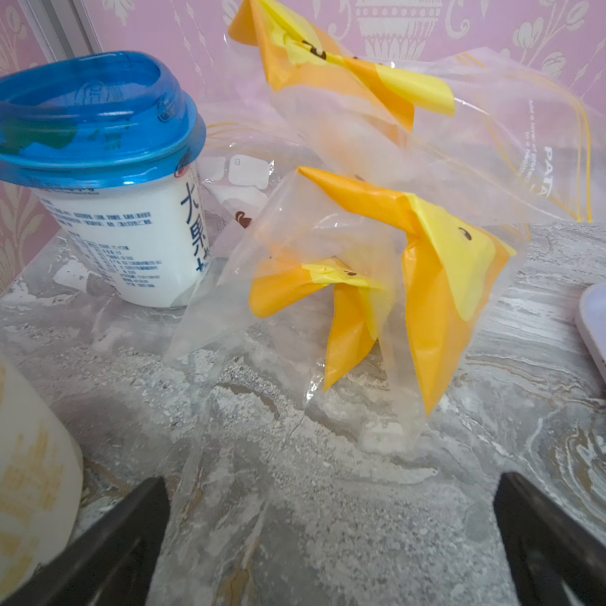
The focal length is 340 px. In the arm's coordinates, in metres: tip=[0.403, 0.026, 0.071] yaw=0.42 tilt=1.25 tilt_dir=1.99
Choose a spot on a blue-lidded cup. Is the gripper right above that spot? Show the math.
Blue-lidded cup: at (90, 127)
Where the gripper would land: (330, 542)
Error right in the image ≈ -0.103 m
Error up in the image ≈ 0.116 m
Image right, in the arm's axes = (cos(yaw), sin(yaw)) = (cos(0.42), sin(0.42)) = (0.913, 0.408)
Image up, in the arm's axes = (-sin(yaw), cos(yaw)) = (-0.408, 0.913)
Move = error right · image right + error up · image up = -0.103 · (0.913, 0.408) + 0.116 · (-0.408, 0.913) = (-0.141, 0.064) m
Target = tip + move = (0.403, 0.026) + (-0.141, 0.064) = (0.262, 0.090) m
Distance to move = √((-0.141)² + 0.064²) = 0.155 m
Lined up (within 0.02 m)? 0.155 ≥ 0.02, so no
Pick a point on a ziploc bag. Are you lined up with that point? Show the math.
Ziploc bag: at (355, 266)
Where the gripper would land: (330, 542)
Error right in the image ≈ 0.010 m
Error up in the image ≈ 0.086 m
Image right, in the arm's axes = (cos(yaw), sin(yaw)) = (cos(0.42), sin(0.42)) = (0.913, 0.408)
Image up, in the arm's axes = (-sin(yaw), cos(yaw)) = (-0.408, 0.913)
Move = error right · image right + error up · image up = 0.010 · (0.913, 0.408) + 0.086 · (-0.408, 0.913) = (-0.026, 0.083) m
Target = tip + move = (0.403, 0.026) + (-0.026, 0.083) = (0.377, 0.109) m
Distance to move = √((-0.026)² + 0.083²) = 0.087 m
Lined up (within 0.02 m)? 0.087 ≥ 0.02, so no
